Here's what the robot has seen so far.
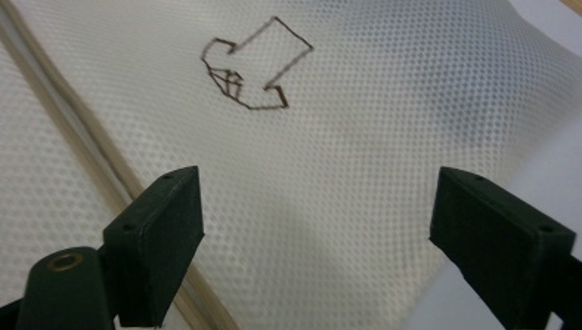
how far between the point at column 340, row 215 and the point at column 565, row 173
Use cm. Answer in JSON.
{"answer_cm": 16.1}
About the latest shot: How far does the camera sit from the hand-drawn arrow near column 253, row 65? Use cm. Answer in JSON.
{"answer_cm": 19.3}
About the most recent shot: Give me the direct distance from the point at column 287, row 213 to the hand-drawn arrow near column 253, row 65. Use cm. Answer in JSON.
{"answer_cm": 9.3}
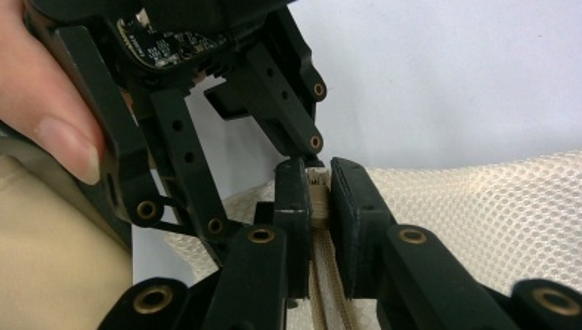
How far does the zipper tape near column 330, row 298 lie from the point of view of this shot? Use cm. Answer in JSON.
{"answer_cm": 9.1}
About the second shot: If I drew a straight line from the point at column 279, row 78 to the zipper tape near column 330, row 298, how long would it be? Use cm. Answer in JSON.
{"answer_cm": 8.7}
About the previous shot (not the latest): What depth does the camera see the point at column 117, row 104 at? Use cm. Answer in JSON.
{"answer_cm": 15.6}
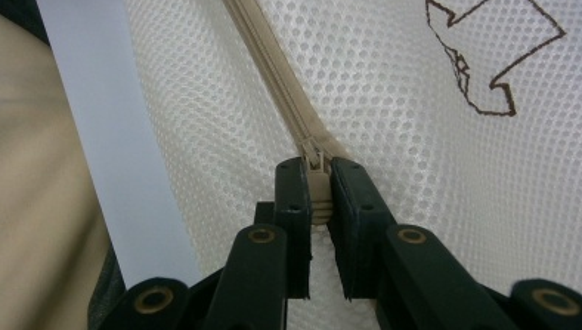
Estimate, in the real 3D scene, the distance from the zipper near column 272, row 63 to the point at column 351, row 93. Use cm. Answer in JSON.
{"answer_cm": 2.6}
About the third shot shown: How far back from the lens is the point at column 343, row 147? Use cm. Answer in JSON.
{"answer_cm": 9.8}
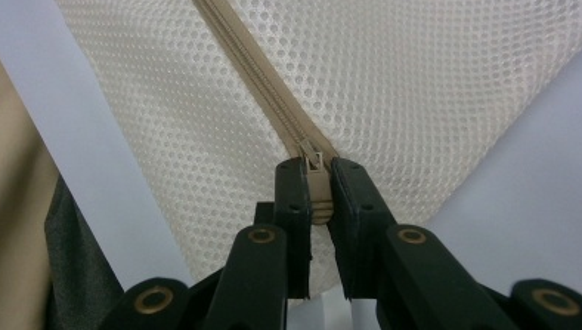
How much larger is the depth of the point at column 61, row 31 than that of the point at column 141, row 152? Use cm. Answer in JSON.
{"answer_cm": 3.4}
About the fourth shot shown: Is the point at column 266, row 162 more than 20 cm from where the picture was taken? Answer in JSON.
{"answer": false}
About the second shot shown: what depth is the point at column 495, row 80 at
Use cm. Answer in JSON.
{"answer_cm": 19.7}
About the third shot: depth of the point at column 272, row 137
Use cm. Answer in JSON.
{"answer_cm": 10.9}
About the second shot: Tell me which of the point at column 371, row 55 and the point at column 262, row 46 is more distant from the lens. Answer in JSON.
{"answer": "point at column 371, row 55"}
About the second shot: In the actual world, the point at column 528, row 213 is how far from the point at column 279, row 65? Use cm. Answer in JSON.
{"answer_cm": 13.7}
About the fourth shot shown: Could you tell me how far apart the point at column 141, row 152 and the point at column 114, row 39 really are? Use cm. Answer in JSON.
{"answer_cm": 5.1}
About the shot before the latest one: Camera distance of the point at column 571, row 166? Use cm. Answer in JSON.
{"answer_cm": 14.0}
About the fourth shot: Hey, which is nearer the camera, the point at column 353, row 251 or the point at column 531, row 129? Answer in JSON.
{"answer": "point at column 353, row 251"}
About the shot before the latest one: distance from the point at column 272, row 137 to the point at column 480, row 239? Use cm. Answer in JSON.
{"answer_cm": 8.0}
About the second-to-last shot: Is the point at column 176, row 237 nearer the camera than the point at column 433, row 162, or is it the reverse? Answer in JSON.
{"answer": "point at column 433, row 162"}
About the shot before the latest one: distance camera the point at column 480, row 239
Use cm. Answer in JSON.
{"answer_cm": 11.0}
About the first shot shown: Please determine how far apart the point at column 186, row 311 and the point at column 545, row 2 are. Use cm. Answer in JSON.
{"answer_cm": 38.6}
